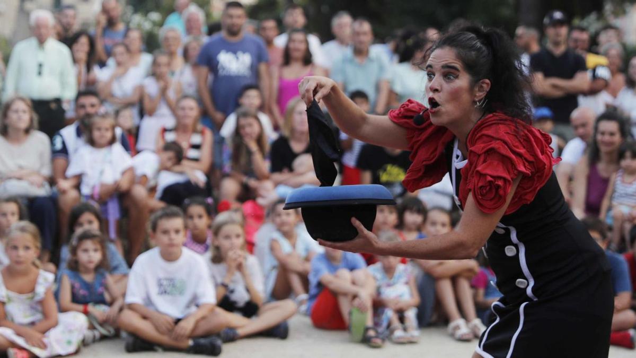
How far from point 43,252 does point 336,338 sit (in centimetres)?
247

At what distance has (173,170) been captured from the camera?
1402cm

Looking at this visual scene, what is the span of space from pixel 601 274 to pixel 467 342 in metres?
5.71

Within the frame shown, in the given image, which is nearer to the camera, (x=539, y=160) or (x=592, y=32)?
(x=539, y=160)

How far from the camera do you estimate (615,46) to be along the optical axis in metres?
18.1

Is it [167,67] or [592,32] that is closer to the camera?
[167,67]

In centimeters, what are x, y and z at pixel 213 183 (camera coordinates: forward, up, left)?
(1509, -4, 93)

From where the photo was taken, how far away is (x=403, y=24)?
3128 centimetres

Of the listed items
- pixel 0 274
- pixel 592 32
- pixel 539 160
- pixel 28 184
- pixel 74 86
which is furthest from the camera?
pixel 592 32

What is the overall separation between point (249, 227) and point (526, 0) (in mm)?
15050

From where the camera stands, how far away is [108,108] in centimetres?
1599

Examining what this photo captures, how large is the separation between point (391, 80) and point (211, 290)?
6146mm

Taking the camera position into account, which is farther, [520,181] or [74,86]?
[74,86]

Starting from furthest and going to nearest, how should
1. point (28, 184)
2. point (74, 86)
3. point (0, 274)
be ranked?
point (74, 86) > point (28, 184) > point (0, 274)

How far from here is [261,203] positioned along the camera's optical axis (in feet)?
46.1

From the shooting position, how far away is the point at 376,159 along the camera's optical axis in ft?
49.0

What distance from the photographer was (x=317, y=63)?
1675 centimetres

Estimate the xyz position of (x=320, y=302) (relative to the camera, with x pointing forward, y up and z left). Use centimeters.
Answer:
(1188, -86, -2)

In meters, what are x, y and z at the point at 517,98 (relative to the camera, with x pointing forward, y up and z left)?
(5.75, 0.27, -0.68)

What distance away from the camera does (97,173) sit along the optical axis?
43.3 feet

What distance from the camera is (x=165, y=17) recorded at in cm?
4600

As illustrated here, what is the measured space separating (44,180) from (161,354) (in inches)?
119

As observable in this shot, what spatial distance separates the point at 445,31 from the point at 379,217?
697 centimetres
